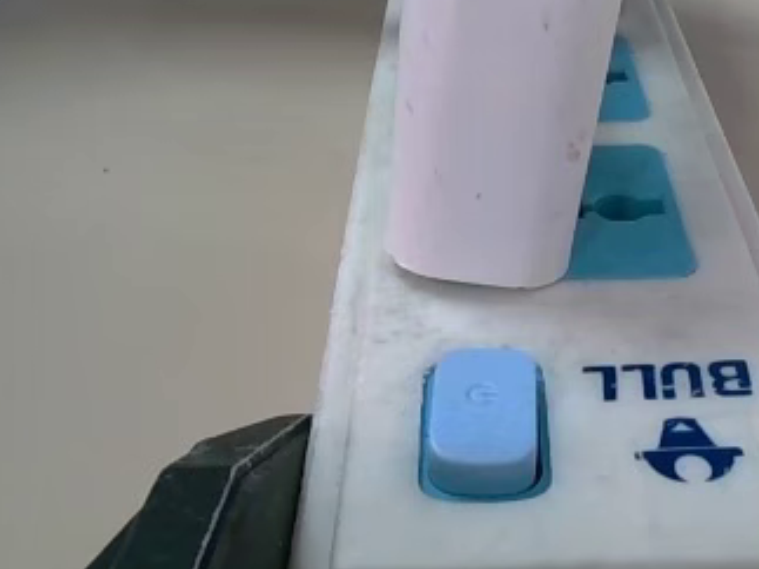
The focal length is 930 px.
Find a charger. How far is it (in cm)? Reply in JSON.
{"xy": [506, 59], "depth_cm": 9.1}
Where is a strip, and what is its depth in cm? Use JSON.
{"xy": [574, 483], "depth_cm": 8.8}
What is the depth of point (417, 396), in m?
0.096
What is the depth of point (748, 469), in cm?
8.9
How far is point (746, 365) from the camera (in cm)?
10.0
